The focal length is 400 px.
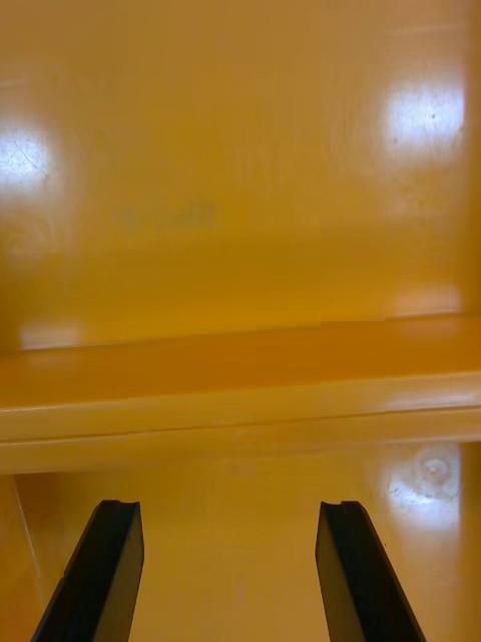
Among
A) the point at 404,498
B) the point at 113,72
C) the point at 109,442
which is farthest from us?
the point at 404,498

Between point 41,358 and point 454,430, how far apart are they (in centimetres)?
19.8

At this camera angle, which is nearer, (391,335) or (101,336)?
(391,335)

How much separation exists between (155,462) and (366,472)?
137mm

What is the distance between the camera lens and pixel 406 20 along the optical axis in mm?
176

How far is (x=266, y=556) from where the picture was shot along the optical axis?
0.252 metres

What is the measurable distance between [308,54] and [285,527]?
0.260 metres

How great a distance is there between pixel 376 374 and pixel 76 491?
0.638 ft

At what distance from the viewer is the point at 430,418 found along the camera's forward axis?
15.5cm

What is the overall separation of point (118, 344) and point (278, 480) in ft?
0.408

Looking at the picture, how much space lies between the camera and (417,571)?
253 mm

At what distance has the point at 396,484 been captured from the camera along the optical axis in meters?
0.237

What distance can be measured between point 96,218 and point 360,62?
0.479 ft

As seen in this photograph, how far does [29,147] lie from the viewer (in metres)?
0.193

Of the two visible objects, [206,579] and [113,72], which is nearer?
[113,72]

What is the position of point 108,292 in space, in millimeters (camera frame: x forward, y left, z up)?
(211, 66, 15)

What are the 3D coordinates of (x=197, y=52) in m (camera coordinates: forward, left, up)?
(0.181, 0.016, 0.124)

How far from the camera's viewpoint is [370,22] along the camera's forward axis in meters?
0.176

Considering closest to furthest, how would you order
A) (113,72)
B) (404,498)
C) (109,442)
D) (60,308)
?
(109,442) → (113,72) → (60,308) → (404,498)

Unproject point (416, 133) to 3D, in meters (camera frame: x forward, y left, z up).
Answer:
(0.188, -0.088, 0.089)

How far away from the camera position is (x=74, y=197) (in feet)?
0.652

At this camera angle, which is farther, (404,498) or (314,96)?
(404,498)

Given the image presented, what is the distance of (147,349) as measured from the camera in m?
0.208
